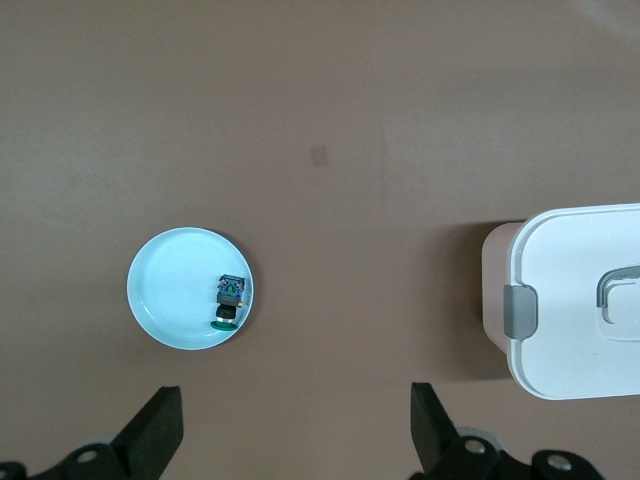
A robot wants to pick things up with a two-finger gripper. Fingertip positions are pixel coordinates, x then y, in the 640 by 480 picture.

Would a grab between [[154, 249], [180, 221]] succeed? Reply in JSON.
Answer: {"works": false, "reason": "finger_hits_object"}

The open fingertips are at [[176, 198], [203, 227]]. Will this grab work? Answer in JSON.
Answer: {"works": false, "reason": "finger_hits_object"}

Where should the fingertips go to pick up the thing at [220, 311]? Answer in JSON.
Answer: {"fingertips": [[213, 282], [262, 288]]}

